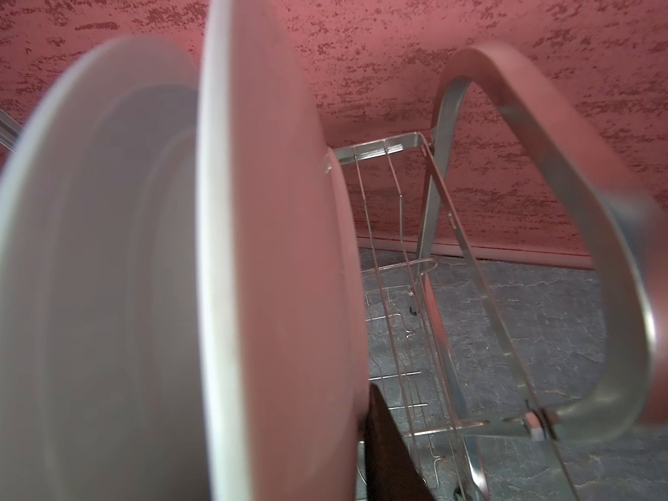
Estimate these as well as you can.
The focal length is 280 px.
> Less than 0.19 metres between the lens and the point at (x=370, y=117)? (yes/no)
no
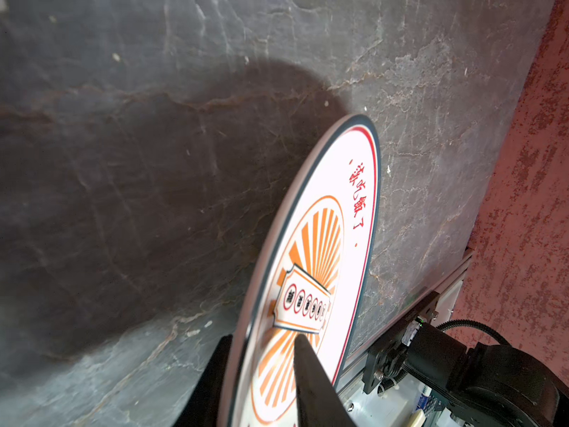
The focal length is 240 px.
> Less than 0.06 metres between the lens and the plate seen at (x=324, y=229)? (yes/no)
no
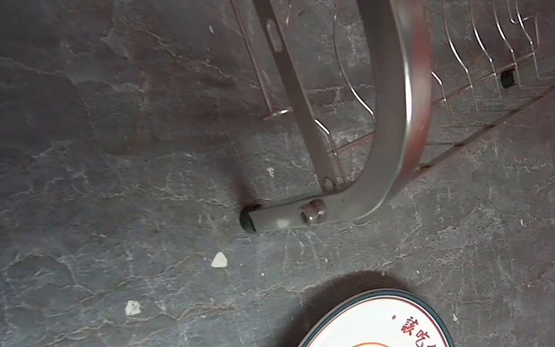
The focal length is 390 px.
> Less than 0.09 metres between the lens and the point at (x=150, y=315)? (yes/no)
no
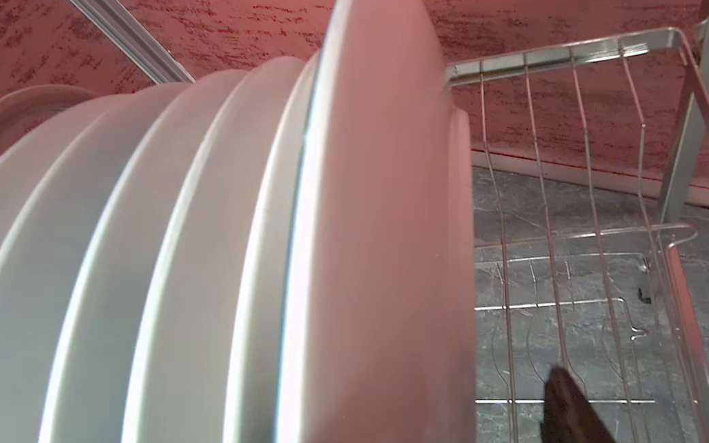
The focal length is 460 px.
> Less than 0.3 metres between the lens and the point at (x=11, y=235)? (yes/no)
yes
